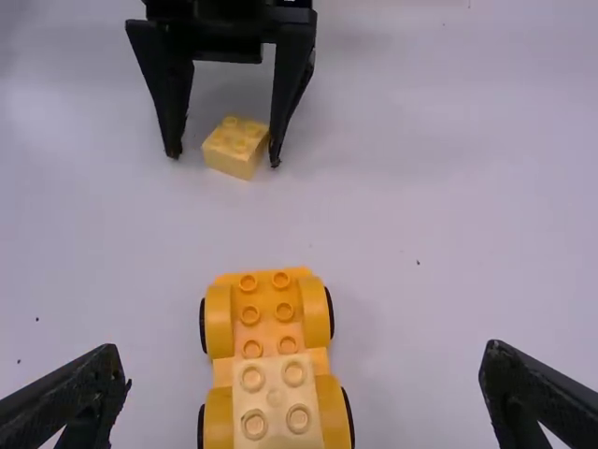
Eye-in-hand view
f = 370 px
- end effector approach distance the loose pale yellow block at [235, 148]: 0.160 metres
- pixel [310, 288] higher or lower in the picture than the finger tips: higher
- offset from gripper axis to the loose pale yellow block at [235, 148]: 0.042 metres to the left and 0.017 metres up
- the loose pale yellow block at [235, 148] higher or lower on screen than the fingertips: higher
